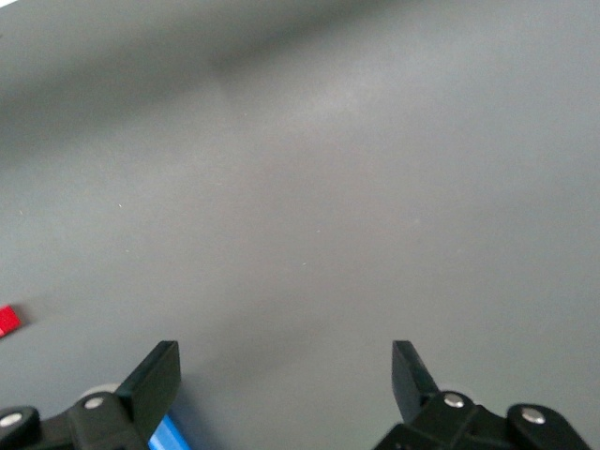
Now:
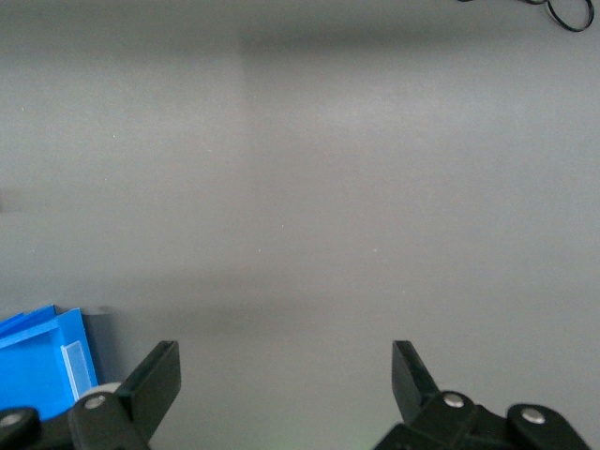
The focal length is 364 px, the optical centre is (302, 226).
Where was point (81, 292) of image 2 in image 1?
hidden
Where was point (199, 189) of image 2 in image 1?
[223, 226]
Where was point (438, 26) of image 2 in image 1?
out of view
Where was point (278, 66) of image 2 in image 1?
[258, 75]
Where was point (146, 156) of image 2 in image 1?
[159, 212]
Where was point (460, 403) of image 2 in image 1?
on the gripper
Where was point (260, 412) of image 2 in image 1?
[362, 424]
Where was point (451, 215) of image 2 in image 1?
[479, 158]
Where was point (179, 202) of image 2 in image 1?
[208, 246]
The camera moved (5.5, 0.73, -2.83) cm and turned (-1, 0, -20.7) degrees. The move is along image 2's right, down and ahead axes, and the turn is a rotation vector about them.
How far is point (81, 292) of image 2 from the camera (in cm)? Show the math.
Match in image 1: hidden, so can't triangulate
Depth ~ 61.6 cm
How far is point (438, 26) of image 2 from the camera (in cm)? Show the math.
Match in image 1: out of view, so can't triangulate
Depth ~ 53.6 cm
